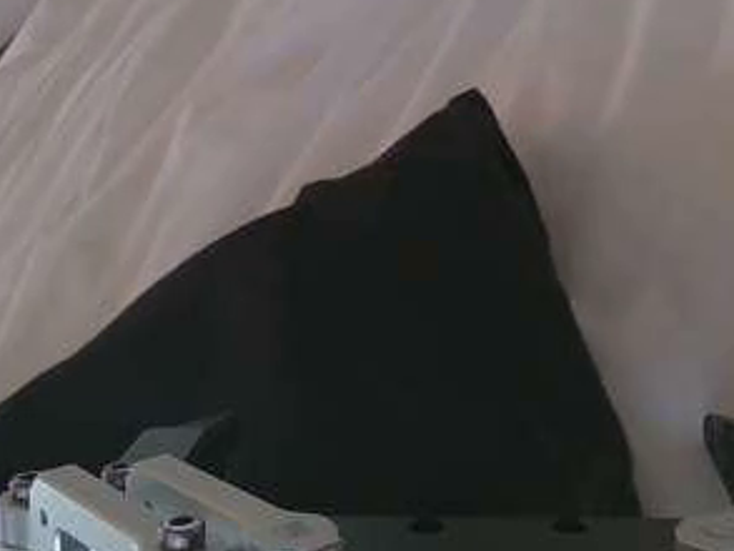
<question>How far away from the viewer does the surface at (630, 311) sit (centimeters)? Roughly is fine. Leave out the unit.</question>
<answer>23</answer>
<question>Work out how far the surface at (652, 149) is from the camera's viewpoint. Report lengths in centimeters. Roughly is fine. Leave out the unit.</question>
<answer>26</answer>
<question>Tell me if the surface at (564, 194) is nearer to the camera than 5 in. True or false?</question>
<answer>false</answer>
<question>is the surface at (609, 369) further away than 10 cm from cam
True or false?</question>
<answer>true</answer>
